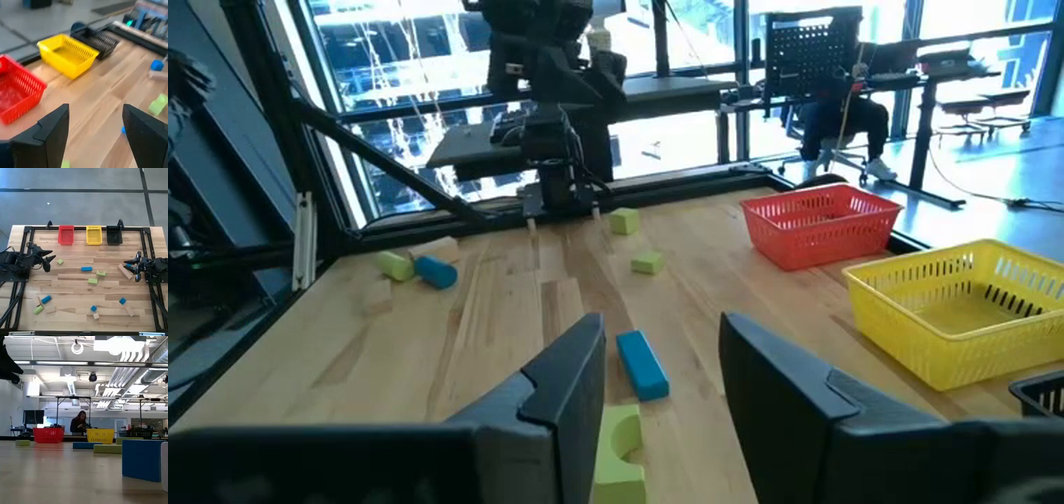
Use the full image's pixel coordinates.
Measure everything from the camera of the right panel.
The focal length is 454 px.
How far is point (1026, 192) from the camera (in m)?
2.93
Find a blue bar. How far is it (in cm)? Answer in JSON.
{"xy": [642, 366], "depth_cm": 36.1}
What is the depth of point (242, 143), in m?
2.51
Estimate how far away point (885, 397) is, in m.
0.07
